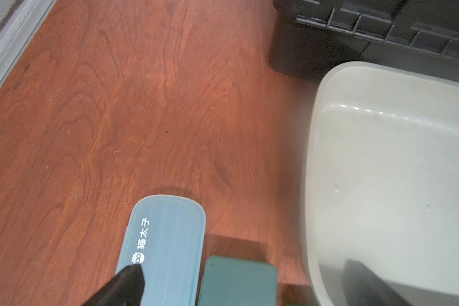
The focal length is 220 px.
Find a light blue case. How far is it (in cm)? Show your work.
Position in the image: (167, 219)
Opposite edges: (118, 261), (199, 270)
Size in pixels = sqrt((199 - 118)^2 + (270 - 261)^2) = 81 px
Actual size ≈ 7.4 cm
Depth = focal length * actual size / size in pixels = 220 * 7.4 / 81 = 20.1 cm
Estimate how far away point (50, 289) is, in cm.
20.1
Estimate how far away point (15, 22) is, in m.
0.328
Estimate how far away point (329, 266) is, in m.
0.228
